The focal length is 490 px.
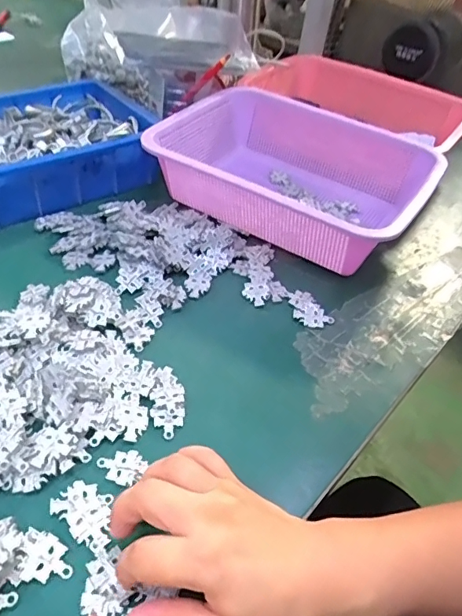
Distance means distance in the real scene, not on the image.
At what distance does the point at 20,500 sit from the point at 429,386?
1.174 metres

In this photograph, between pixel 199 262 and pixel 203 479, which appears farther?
pixel 199 262

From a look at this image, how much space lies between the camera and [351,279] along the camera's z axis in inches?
20.31

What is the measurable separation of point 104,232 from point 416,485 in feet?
3.365

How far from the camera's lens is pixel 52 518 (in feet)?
1.017

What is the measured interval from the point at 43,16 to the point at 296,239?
87.0 cm

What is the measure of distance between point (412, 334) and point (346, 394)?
0.106m

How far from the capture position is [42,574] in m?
0.287

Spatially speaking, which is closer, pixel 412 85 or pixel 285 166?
pixel 285 166

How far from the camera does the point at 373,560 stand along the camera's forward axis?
0.270 meters

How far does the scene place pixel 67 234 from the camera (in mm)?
516

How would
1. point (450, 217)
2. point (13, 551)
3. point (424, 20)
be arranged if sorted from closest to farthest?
point (13, 551), point (450, 217), point (424, 20)

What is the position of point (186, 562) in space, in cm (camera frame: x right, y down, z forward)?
(-2.2, 12.7, 24.6)

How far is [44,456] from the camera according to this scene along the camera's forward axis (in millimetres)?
330

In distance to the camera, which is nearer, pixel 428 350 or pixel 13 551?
pixel 13 551

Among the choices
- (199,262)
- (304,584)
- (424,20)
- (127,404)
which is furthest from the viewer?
(424,20)

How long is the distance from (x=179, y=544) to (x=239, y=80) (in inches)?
23.91

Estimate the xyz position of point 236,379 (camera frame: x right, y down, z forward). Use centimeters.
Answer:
(0.4, 5.9, 40.8)

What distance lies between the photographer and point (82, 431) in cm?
34.9

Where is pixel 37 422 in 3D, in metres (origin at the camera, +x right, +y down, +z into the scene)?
(-0.140, 0.083, 0.356)

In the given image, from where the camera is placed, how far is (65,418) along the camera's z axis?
0.351 meters

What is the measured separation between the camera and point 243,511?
0.895 ft

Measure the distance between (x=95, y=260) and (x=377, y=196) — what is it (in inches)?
14.11
